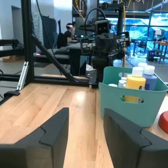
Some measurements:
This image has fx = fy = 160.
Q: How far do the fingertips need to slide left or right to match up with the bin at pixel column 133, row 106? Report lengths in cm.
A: right 14.4
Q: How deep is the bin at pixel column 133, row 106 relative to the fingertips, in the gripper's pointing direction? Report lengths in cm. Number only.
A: 26.8
